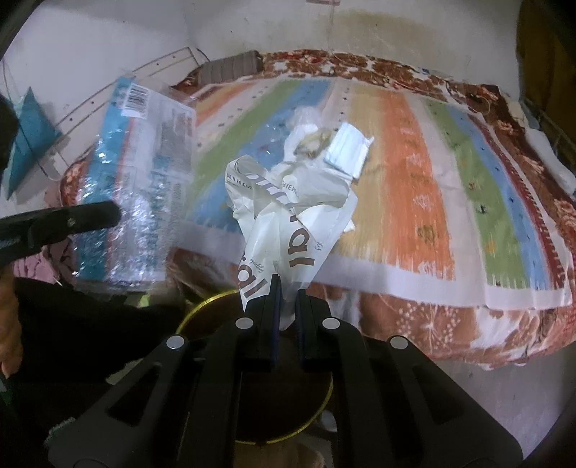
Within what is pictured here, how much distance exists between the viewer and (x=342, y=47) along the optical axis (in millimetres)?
883

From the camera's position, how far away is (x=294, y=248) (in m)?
0.12

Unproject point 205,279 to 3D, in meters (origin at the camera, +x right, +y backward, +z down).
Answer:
(-0.141, -0.365, 0.091)

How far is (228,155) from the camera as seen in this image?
1.536ft

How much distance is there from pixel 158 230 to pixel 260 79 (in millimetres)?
1015

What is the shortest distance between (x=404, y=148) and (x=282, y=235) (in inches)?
17.88

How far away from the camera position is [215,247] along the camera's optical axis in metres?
0.33

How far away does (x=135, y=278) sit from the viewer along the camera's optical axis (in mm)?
139

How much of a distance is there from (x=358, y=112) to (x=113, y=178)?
62.6cm

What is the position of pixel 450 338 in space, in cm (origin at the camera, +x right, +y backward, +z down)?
(24.4, -22.8, 16.4)

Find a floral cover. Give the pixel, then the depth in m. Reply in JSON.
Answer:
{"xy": [414, 324], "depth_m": 0.247}

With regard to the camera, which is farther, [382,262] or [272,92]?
[272,92]

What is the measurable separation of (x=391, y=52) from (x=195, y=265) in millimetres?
1296

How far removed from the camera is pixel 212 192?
39.3cm

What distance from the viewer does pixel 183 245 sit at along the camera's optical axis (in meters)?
0.34

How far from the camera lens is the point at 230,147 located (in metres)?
0.49

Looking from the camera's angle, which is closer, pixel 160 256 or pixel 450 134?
pixel 160 256

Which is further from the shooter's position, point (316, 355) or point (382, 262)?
point (382, 262)
